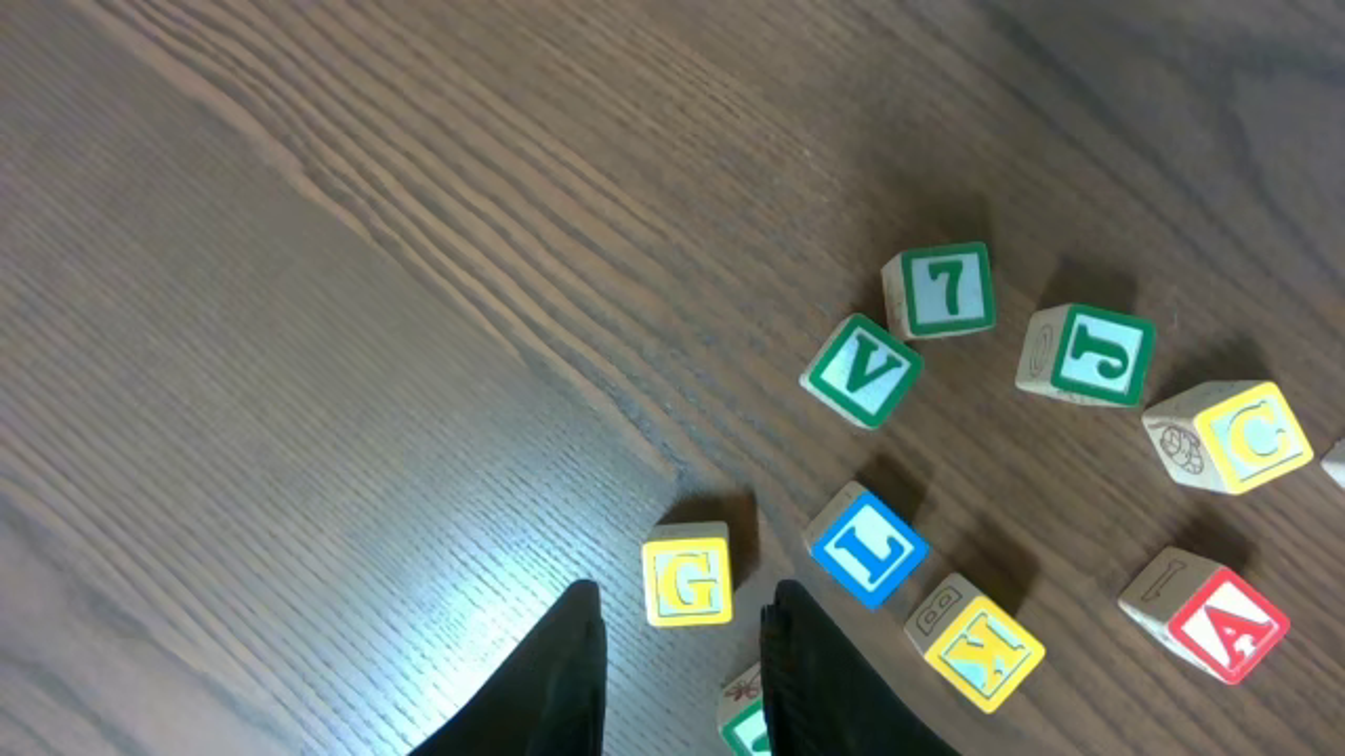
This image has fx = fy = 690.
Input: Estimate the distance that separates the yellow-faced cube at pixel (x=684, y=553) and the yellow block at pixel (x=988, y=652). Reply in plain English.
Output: Estimated: 10.9 cm.
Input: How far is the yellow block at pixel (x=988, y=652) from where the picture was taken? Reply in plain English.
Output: Somewhere near 23.1 cm.
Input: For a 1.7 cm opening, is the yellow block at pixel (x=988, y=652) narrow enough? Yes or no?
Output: no
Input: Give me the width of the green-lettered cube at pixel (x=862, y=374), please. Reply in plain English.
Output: Somewhere near 3.2 cm.
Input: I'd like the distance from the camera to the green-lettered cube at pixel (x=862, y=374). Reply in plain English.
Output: Somewhere near 23.6 cm.
